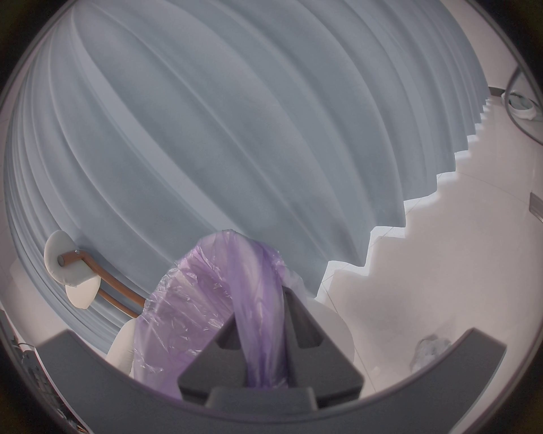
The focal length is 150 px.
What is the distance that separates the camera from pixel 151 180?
29.2cm

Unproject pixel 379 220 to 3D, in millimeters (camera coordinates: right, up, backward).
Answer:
(406, -13, -471)

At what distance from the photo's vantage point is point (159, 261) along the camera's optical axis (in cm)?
38.9

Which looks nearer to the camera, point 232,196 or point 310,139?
point 310,139

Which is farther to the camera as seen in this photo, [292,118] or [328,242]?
[328,242]

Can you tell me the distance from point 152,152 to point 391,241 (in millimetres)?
744

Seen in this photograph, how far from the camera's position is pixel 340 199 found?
0.298 metres

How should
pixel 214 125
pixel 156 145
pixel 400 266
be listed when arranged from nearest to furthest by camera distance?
1. pixel 156 145
2. pixel 214 125
3. pixel 400 266

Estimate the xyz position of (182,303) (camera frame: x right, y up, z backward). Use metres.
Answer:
(-0.119, -0.116, -0.161)

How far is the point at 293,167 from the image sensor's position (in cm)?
28.3

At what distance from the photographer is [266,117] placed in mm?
222

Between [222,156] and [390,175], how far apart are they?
41.9 centimetres

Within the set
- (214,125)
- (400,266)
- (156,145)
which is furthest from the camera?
(400,266)

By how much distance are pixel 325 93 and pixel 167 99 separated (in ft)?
1.076

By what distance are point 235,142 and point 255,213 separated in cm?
16.5

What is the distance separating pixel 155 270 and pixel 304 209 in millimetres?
490

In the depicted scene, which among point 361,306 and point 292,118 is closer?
point 292,118

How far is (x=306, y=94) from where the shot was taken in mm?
238

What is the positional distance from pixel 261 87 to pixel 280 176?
18.2 centimetres

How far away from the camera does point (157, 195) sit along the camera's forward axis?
29.9 centimetres

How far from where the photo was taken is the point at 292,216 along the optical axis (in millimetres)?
389

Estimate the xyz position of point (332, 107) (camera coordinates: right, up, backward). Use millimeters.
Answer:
(134, 240, -256)

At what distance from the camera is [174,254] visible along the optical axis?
301 mm
